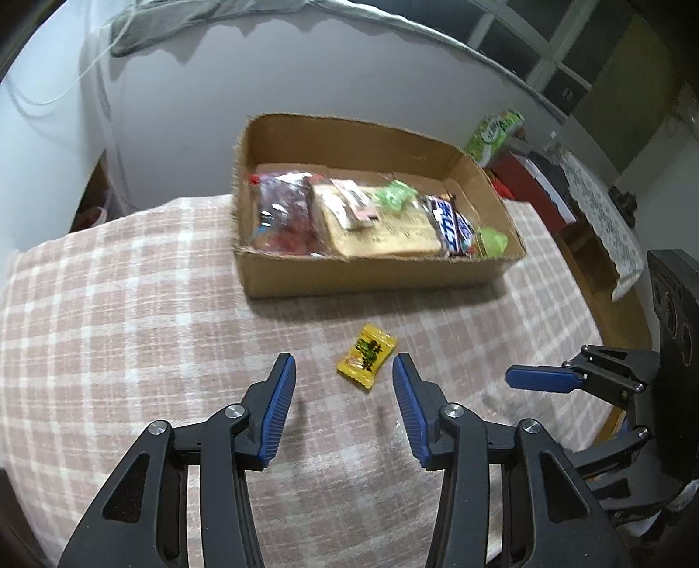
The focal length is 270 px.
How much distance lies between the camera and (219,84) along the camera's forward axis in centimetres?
40.4

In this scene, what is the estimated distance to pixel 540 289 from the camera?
299mm

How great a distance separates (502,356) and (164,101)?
29.24 inches

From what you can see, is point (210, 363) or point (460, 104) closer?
point (210, 363)

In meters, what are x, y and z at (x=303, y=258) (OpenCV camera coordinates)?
(-0.023, -0.018, 0.148)

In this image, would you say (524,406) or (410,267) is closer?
(410,267)

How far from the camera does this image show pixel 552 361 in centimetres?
24.6

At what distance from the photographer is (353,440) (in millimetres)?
166

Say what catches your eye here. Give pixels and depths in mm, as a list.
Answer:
- red box (524, 184): 672 mm
- yellow candy packet (367, 356): 188 mm
- tablecloth (131, 328): 156 mm
- cardboard box (376, 280): 197 mm
- green carton (494, 131): 670 mm

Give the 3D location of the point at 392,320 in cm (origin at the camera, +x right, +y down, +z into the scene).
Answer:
(3.9, 2.5, 21.9)

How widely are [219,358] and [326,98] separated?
629 millimetres

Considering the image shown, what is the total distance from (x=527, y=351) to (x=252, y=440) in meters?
0.29

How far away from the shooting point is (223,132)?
52.3 cm

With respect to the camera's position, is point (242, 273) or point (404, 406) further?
point (242, 273)

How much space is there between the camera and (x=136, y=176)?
19.85 inches

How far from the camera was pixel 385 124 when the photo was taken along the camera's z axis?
0.65 meters

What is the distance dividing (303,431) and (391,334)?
0.10 metres

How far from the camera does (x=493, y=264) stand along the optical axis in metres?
0.21
